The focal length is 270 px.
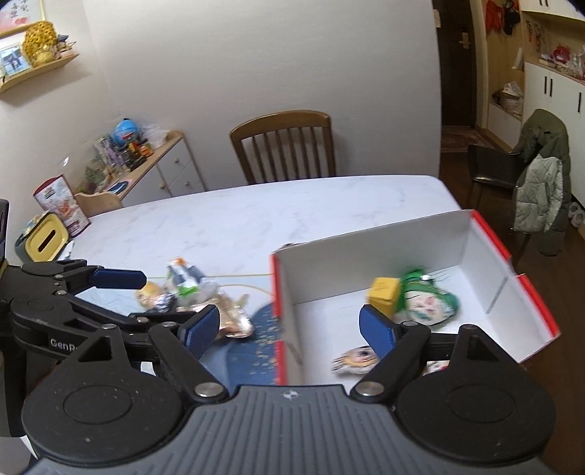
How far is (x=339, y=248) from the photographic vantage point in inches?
13.27

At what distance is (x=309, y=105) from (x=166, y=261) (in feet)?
3.155

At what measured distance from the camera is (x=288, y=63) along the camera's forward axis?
3.305 ft

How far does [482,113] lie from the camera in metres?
2.160

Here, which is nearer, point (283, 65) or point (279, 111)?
point (283, 65)

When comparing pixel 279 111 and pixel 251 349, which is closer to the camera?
pixel 251 349

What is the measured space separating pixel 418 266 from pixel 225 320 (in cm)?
28.9

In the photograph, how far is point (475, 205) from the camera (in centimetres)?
113.4

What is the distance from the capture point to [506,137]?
187.0 centimetres

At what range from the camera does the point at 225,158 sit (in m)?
1.359

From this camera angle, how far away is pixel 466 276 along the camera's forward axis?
353 mm

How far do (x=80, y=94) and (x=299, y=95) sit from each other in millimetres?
1086

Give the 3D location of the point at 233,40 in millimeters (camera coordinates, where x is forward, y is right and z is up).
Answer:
(943, -248, 896)

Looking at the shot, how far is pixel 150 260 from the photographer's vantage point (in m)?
0.561

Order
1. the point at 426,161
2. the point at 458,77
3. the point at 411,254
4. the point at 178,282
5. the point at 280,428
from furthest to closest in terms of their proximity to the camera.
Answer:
the point at 458,77 > the point at 426,161 > the point at 178,282 > the point at 411,254 > the point at 280,428

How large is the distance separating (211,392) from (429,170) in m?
1.504

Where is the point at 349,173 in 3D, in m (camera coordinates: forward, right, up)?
(1.355, 0.306, 0.365)

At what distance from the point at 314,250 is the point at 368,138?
1.078 metres

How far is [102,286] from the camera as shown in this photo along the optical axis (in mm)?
192

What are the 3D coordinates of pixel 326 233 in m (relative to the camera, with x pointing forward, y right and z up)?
(0.502, 0.067, 0.020)

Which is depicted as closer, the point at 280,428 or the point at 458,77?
the point at 280,428

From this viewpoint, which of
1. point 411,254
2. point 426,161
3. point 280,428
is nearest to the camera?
point 280,428

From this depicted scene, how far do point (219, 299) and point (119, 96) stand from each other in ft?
4.584
